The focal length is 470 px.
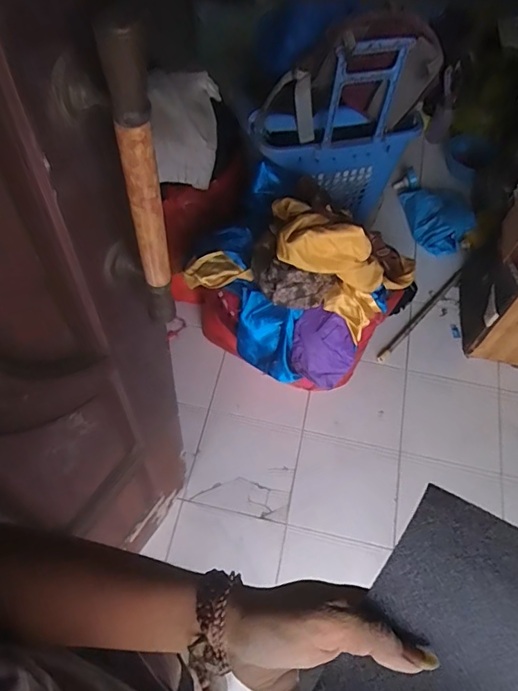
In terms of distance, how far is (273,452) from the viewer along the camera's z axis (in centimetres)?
136.7

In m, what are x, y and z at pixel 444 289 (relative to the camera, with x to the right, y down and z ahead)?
(0.660, -0.189, 1.788)

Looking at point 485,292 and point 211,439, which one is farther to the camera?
point 485,292

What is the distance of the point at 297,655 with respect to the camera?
0.24 metres

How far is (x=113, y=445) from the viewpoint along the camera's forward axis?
73.3 centimetres

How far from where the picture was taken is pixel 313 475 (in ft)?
4.33

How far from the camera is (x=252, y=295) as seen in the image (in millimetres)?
1166

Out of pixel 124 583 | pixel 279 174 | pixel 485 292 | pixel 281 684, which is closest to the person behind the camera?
pixel 281 684

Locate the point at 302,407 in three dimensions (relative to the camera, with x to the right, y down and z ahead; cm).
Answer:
(13.2, 19.8, 146.1)

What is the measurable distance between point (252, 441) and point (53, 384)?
3.050 feet

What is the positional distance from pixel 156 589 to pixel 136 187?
0.30m

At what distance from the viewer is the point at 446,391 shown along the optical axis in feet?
5.08

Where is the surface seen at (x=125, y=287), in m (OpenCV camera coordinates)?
(-0.150, -0.063, 0.533)

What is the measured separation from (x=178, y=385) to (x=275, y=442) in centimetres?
35.5

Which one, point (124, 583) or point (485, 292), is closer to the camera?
point (124, 583)

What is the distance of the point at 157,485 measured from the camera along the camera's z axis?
1.05 m

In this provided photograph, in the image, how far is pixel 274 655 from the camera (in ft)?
0.79

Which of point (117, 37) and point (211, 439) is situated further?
point (211, 439)

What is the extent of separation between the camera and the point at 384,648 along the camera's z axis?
238 millimetres

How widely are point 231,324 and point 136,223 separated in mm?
877

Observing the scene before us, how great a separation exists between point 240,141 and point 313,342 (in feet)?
2.08

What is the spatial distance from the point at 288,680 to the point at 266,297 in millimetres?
952

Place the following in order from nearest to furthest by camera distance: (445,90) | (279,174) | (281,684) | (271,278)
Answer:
(281,684) → (271,278) → (279,174) → (445,90)
